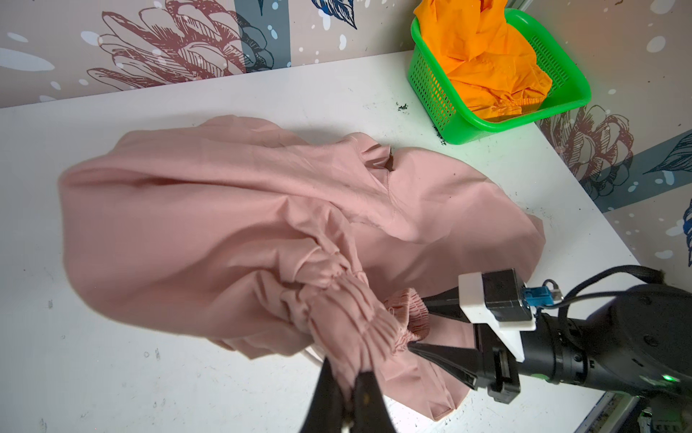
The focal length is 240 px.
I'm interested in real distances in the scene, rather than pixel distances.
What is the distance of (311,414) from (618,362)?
259 mm

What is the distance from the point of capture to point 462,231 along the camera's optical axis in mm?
395

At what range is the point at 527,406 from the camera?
13.70 inches

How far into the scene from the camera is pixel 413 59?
0.49m

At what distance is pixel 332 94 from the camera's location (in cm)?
47.0

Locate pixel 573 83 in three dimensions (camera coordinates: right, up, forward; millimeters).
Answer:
(496, 257, 526)

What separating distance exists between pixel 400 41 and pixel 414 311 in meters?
0.56

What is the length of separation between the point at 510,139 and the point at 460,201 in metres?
0.28

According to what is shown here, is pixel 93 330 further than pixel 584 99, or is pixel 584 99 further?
pixel 584 99

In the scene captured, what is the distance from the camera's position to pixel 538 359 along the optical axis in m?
0.23

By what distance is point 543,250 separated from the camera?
1.499 ft

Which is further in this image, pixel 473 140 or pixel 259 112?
pixel 473 140

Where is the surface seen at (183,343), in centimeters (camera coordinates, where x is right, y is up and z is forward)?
(-18.6, -14.3, 28.1)

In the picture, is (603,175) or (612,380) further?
(603,175)

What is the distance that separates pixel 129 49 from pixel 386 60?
0.46m

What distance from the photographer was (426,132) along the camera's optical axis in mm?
493

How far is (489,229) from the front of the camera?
1.323 ft
